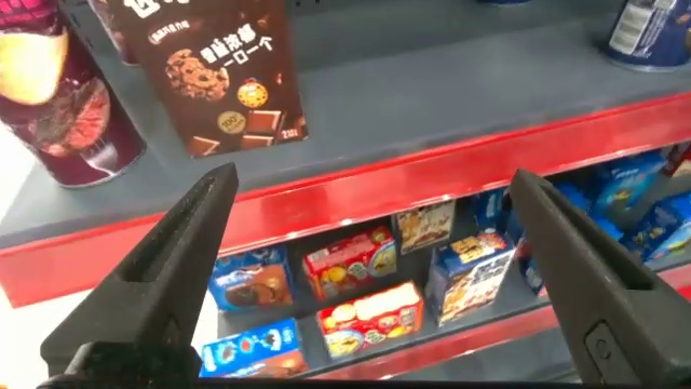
Q: Does the point at [267, 318] fall at a range of less than 1 metre from the camera?
A: Yep.
Q: Locate a shelf and estimate the distance from the camera (meters).
A: [432, 92], 0.302 metres
